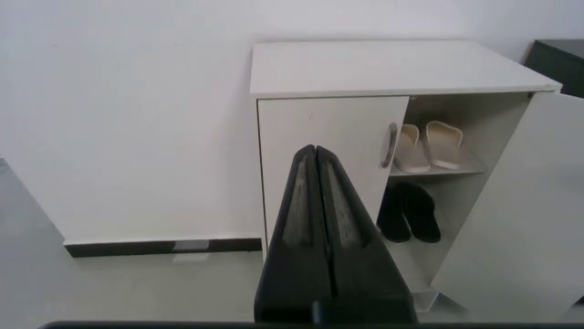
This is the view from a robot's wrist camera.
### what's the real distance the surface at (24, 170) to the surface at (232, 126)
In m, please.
0.595 metres.

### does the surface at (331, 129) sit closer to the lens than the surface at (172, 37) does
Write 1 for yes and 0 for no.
1

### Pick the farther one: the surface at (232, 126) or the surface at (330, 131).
The surface at (232, 126).

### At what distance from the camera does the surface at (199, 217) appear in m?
1.010 metres.

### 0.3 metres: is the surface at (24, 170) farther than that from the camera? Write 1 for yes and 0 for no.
1

